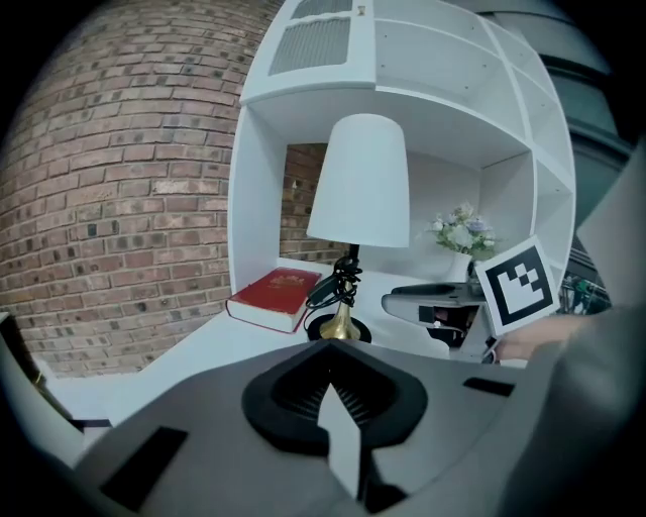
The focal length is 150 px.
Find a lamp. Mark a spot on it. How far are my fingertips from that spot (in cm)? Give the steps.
Where the fingertips would meet: at (337, 330), depth: about 11.0 cm
Lamp: at (358, 181), depth: about 16.0 cm
Ahead = object depth - fingertip depth = 16.0 - 11.0 = 5.0 cm
Right of the fingertips: about 2.9 cm
Down from the fingertips: about -14.4 cm
Straight-line distance = sqrt(ahead^2 + right^2 + down^2) = sqrt(5.0^2 + 2.9^2 + (-14.4)^2) = 15.5 cm
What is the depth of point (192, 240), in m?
0.431
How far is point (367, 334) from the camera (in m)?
0.292
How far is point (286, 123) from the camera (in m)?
0.334
